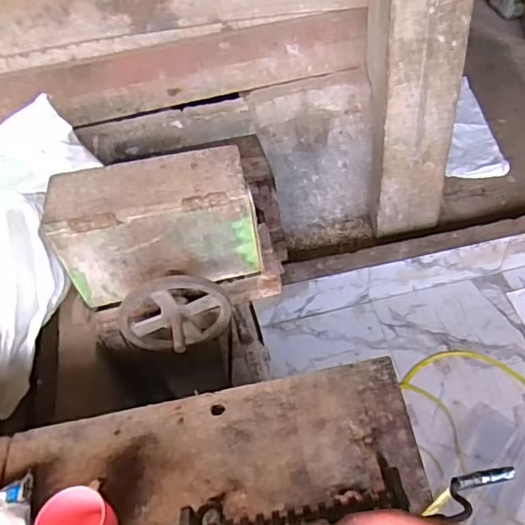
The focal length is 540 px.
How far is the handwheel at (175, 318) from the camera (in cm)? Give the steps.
Opposite edges: (117, 313), (232, 313)
Real size ≈ 21.2 cm
Apparent size = 232 - 117 = 115 px
Distance = focal length · real size / apparent size = 540 · 21.2 / 115 = 99.5 cm
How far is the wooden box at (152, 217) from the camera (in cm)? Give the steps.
Opposite edges: (51, 247), (254, 203)
Real size ≈ 40.0 cm
Apparent size = √((254 - 51)² + (247 - 203)²) = 208 px
Distance = focal length · real size / apparent size = 540 · 40.0 / 208 = 103.8 cm
